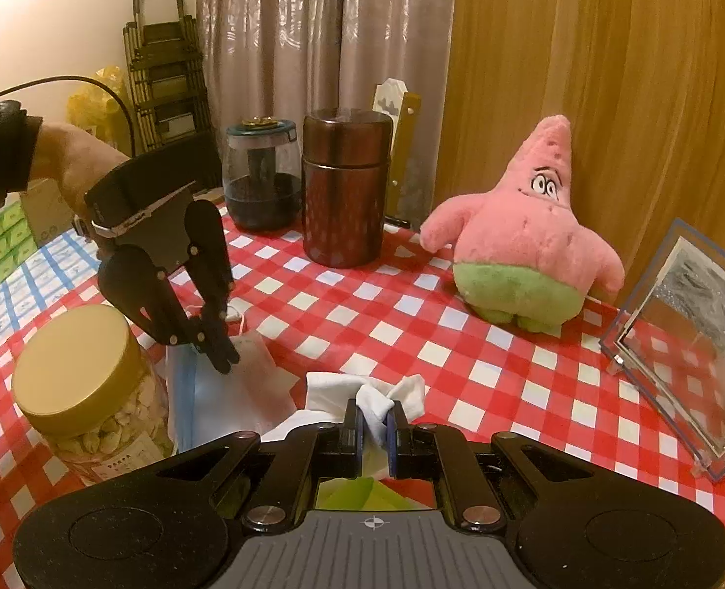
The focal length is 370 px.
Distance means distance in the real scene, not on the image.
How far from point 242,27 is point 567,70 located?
180.7 cm

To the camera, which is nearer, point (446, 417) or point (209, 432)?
point (209, 432)

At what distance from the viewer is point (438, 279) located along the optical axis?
46.4 centimetres

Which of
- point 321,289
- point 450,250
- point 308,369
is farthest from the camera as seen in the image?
point 450,250

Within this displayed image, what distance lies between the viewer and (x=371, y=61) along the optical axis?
4.245ft

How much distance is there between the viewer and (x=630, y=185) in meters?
0.355

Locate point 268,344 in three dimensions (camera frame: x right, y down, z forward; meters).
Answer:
(-0.097, 0.050, 0.368)

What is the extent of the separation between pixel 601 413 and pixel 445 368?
0.170 m

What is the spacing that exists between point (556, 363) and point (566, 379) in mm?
23

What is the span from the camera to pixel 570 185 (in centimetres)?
36.9

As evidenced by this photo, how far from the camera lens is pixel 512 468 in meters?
0.071

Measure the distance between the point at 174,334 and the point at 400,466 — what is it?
23.0 cm

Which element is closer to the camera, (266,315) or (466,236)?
(466,236)

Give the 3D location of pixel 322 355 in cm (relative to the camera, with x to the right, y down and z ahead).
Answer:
(-3.9, 5.9, 35.5)

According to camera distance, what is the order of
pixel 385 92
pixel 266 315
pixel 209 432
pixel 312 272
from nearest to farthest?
1. pixel 209 432
2. pixel 266 315
3. pixel 312 272
4. pixel 385 92

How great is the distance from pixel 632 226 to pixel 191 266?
0.503 meters

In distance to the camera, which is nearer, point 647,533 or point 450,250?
point 647,533

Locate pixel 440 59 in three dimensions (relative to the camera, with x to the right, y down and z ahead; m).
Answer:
(0.285, -0.903, 1.171)

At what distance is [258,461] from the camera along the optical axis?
86mm

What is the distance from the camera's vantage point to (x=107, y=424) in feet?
0.524

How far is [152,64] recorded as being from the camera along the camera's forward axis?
1531mm

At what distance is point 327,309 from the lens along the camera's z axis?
41.2cm

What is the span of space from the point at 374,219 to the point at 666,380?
0.401 metres
